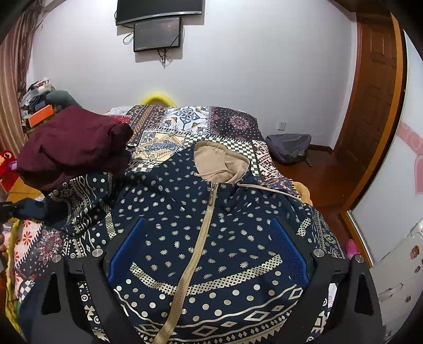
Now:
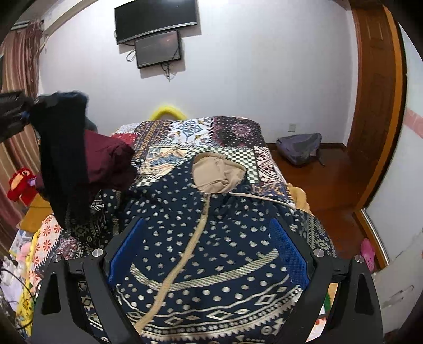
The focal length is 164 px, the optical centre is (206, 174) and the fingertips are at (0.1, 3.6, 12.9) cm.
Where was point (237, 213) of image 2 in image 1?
[247, 205]
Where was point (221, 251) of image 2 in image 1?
[238, 245]
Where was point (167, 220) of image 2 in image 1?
[169, 211]
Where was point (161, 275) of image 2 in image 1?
[172, 276]
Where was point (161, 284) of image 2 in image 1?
[175, 286]
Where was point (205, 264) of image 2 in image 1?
[224, 261]
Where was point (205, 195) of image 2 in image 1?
[212, 184]
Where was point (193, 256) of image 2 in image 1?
[206, 251]
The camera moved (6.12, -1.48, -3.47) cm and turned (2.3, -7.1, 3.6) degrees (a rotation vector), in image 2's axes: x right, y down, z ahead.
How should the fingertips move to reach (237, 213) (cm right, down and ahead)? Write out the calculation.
Match in image 1: (247, 205)
Lens distortion: small
Without the rotation = (247, 205) rotated by (-2.3, 7.1, -3.6) degrees = (272, 210)
Parallax in x = 272 - 237 = 35 px
Pixels from centre = 272 - 206 = 66 px
Depth = (focal length * move right - pixels from centre * move ahead) / parallax = (164 * 6.12 - 66 * (-3.47)) / 35 = (1003.68 - (-229.02)) / 35 = 1232.7 / 35 = 35.2 cm
Right of the camera ≈ 6.7 cm
Down from the camera ≈ 8.5 cm
From the fingertips = (right, down, depth) - fingertips = (6.7, 8.5, 35.2) - (0.1, 3.6, 12.9) = (6.6, 4.9, 22.3) cm
Between the fingers? no
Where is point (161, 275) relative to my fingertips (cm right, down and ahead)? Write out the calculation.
Match in image 1: (172, 276)
Lens distortion: too large to triangulate
Depth by eye ≈ 23.1 cm
Right of the camera ≈ -7.6 cm
Down from the camera ≈ 17.0 cm
From the fingertips = (right, down, depth) - fingertips = (-7.6, 17.0, 23.1) - (0.1, 3.6, 12.9) = (-7.7, 13.4, 10.2) cm
Between the fingers? no
